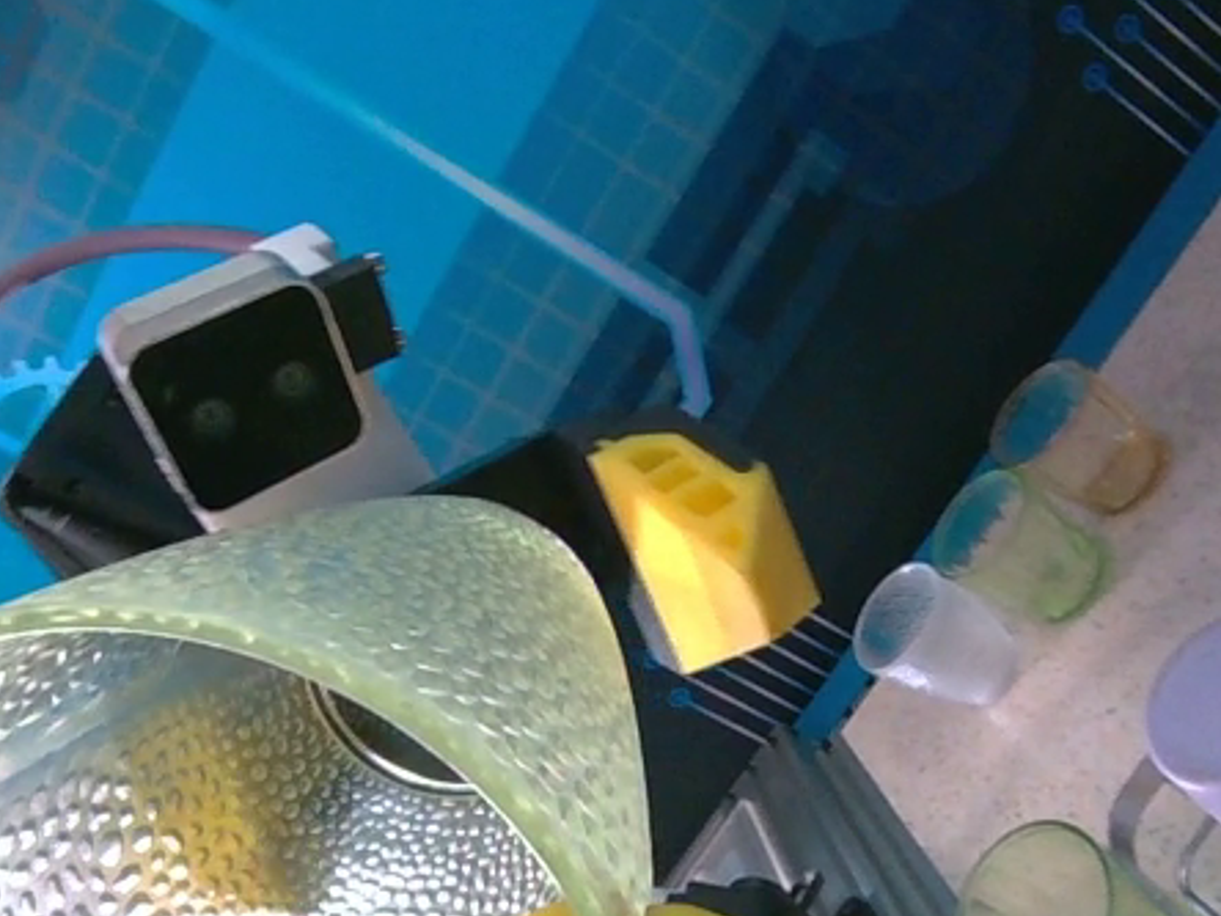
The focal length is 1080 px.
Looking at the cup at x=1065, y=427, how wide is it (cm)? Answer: Maybe 6.4 cm.
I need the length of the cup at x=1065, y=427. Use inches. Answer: around 3.8 in
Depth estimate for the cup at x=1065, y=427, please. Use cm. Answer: It's about 61.1 cm away.
